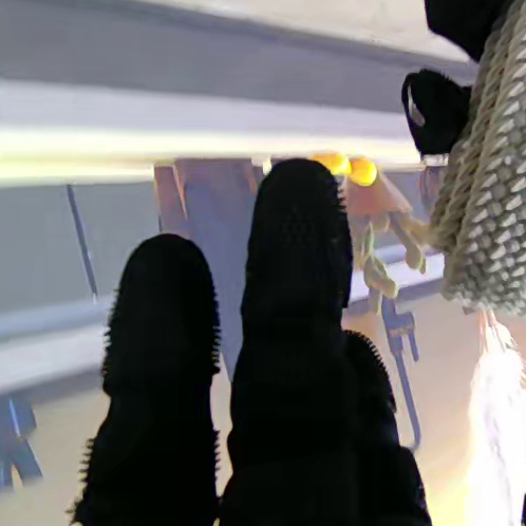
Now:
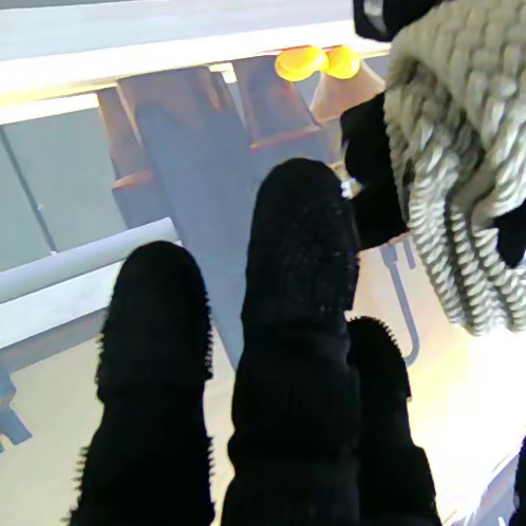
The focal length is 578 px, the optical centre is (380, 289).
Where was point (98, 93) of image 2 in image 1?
[156, 170]
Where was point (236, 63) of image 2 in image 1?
[274, 158]
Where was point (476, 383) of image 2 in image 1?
[475, 488]
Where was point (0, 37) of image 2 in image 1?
[82, 108]
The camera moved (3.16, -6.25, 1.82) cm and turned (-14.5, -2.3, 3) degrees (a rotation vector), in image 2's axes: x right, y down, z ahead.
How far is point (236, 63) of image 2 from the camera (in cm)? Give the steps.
In image 1: (274, 158)
Lens distortion: small
With the camera's turn undone = (274, 158) rotated by (14.5, 2.3, -3) degrees = (278, -1)
Parallax in y = -1 − 63 = -64 px
Pixels from centre = -1 − 289 = -290 px
Depth = (focal length × move down − pixels from centre × move ahead) / parallax = (578 × (-6.25) − (-290) × 1.82) / (-64) = (-3612.5 − (-527.8)) / (-64) = -3084.7 / (-64) = 48.2 cm
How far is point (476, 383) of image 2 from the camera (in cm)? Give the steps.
In image 1: (475, 488)
Lens distortion: small
With the camera's turn undone = (475, 488) rotated by (14.5, 2.3, -3) degrees = (500, 330)
Parallax in y = 330 − 383 = -53 px
Pixels from centre = 330 − 289 = 41 px
Depth = (focal length × move down − pixels from centre × move ahead) / parallax = (578 × (-6.25) − 41 × 1.82) / (-53) = (-3612.5 − 74.62) / (-53) = -3687.12 / (-53) = 69.6 cm
